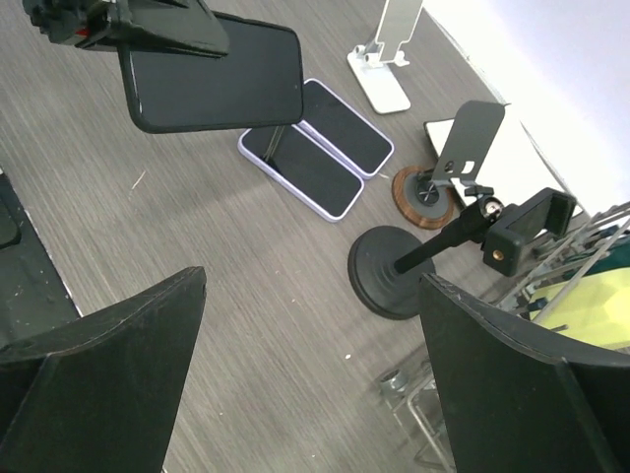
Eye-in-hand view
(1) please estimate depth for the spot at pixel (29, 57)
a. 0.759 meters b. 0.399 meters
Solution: b. 0.399 meters
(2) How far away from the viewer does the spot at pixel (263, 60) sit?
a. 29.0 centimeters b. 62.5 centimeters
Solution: a. 29.0 centimeters
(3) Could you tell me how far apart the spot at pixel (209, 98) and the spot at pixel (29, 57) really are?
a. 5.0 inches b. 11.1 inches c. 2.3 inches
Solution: b. 11.1 inches
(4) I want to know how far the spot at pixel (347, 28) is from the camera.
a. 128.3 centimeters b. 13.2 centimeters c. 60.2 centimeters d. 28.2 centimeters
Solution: c. 60.2 centimeters
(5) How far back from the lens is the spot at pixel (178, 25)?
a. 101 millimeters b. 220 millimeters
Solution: b. 220 millimeters
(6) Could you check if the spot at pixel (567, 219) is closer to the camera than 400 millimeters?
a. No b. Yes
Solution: b. Yes
